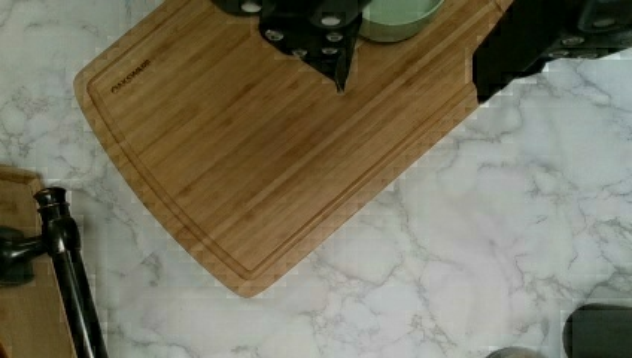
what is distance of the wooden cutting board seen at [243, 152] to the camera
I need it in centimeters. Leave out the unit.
46.2
